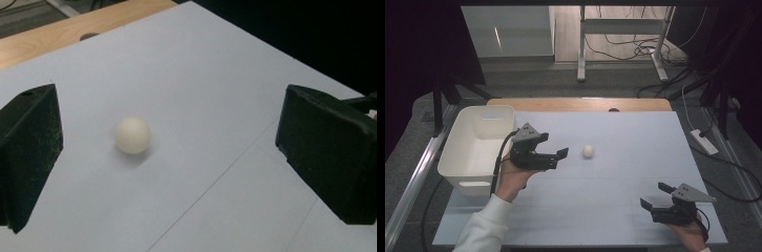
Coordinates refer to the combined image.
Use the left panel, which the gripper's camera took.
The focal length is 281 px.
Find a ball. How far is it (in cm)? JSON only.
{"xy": [133, 133], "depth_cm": 29.3}
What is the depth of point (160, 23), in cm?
53.1
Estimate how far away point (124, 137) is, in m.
0.29
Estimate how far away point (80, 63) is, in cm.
41.1
